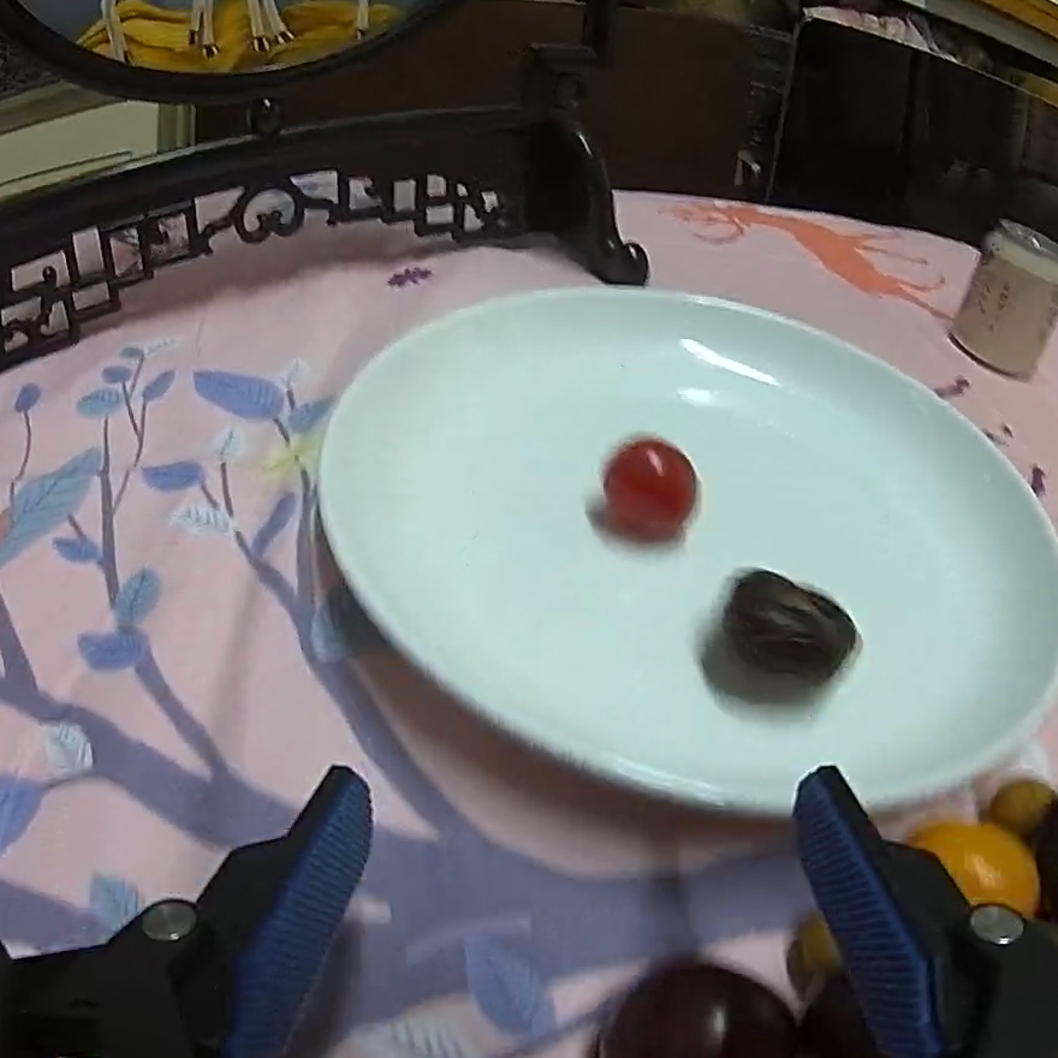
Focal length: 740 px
Wider than 0.05m? I mean the red cherry tomato seen at column 649, row 486. Yes or no?
No
I'd like the distance from the camera to the drink can seen at column 1011, row 298. Report lengths in meters.
0.377m
Can you measure the red cherry tomato seen at column 649, row 486 to the white plate seen at column 976, row 590 (meters)?
0.127m
How far is the drink can seen at column 1011, row 298 to the dark brown wrinkled fruit seen at column 789, row 637 (meters)?
0.341m
what depth is the white plate seen at column 976, row 590 at
Report lengths in meters.
0.241m
